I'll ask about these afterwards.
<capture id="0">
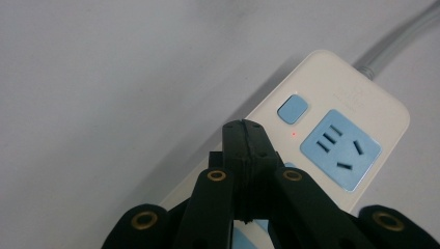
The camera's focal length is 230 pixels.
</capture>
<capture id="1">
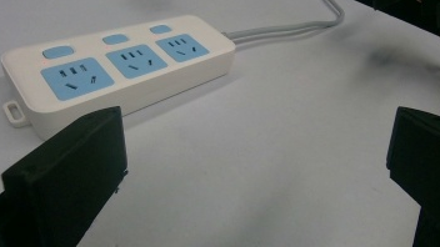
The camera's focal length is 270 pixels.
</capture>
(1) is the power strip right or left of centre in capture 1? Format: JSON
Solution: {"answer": "left"}
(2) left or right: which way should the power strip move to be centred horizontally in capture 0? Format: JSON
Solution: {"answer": "left"}
